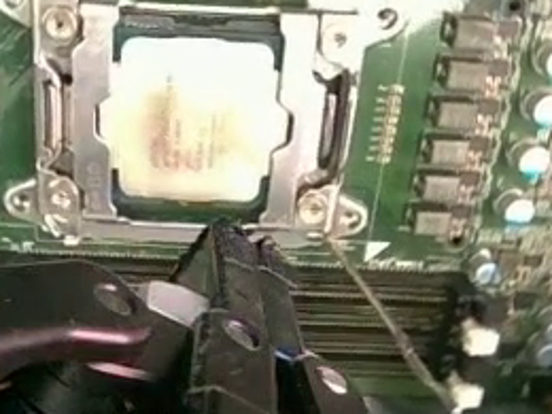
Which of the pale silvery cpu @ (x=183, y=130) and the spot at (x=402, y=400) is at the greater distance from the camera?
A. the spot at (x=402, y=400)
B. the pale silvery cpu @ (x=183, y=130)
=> A.
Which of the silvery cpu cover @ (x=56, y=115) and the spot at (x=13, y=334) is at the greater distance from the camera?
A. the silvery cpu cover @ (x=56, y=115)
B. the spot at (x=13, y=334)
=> A.
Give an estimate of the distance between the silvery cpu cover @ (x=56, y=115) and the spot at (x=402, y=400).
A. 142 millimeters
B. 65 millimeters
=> A.
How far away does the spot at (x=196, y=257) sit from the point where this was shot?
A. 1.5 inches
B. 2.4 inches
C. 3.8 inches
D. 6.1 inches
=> D.
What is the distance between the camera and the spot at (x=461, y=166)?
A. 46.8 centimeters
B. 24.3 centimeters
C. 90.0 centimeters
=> B.
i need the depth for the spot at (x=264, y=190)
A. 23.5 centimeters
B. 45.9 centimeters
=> A.
